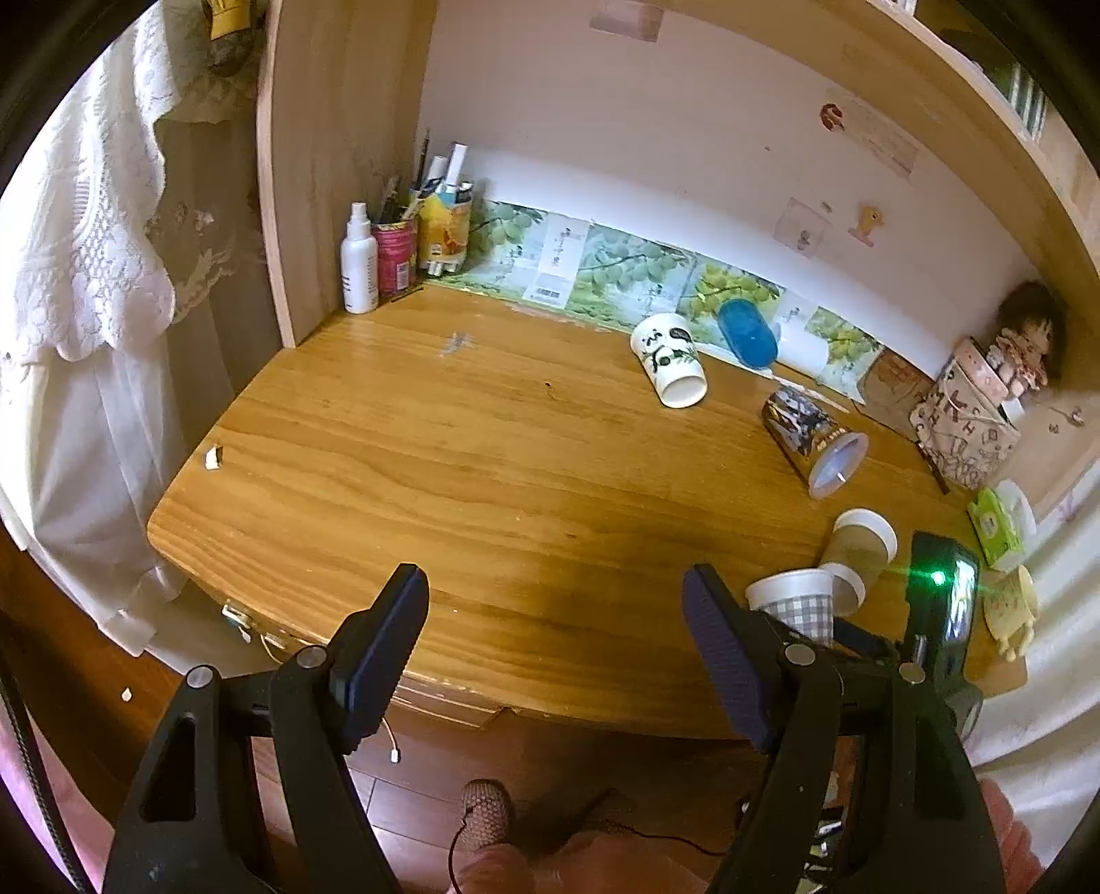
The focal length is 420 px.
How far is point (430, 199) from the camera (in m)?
0.42
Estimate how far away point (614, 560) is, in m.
0.30
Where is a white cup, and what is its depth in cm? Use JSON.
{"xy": [662, 342], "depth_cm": 41.1}
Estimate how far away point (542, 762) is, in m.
0.75
